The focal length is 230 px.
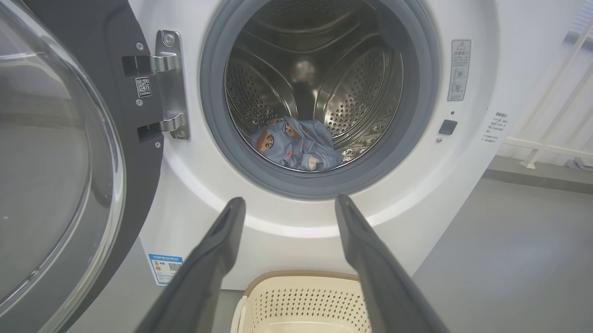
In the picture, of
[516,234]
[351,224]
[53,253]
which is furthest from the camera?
[516,234]

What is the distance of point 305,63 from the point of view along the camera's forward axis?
596 millimetres

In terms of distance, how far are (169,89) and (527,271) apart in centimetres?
108.9

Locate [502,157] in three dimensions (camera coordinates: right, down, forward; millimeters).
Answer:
(1173, -23, 1256)

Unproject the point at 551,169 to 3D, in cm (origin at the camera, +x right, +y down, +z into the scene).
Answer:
(138.6, 3.8, 117.0)

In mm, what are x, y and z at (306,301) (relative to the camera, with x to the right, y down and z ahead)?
(22, 291, 470)

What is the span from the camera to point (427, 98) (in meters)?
0.311

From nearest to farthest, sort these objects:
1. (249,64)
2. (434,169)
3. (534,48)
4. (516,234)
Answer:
1. (534,48)
2. (434,169)
3. (249,64)
4. (516,234)

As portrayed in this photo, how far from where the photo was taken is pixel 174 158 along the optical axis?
34.0 centimetres

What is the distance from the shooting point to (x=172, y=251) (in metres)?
0.435

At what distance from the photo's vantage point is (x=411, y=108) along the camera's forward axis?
329 millimetres

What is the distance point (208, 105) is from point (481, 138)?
0.394 meters

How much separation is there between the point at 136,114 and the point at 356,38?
0.518 metres

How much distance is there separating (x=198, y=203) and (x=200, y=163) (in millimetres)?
70

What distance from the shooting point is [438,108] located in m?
0.322

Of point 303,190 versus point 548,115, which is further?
point 548,115

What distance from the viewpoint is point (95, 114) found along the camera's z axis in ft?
0.623

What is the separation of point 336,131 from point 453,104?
39.0cm

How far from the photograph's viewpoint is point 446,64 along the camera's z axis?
11.43 inches

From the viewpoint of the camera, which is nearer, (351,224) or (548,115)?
(351,224)

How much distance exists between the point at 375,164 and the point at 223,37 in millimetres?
286

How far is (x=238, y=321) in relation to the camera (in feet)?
1.135

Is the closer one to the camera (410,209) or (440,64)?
(440,64)
